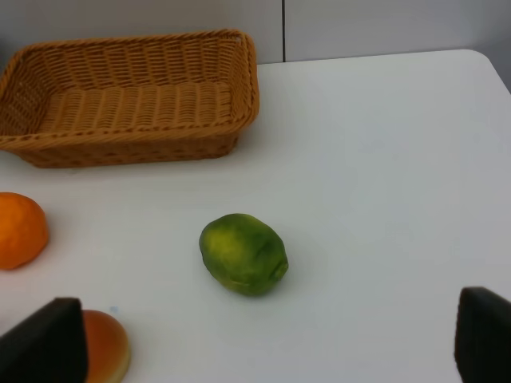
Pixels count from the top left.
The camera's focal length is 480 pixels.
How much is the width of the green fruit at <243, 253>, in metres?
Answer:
Approximately 0.078 m.
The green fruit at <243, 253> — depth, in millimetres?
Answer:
About 386 mm.
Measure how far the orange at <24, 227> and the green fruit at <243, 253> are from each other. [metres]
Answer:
I'd say 0.203 m.
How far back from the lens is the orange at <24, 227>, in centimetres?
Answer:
Estimated at 43.4 cm.
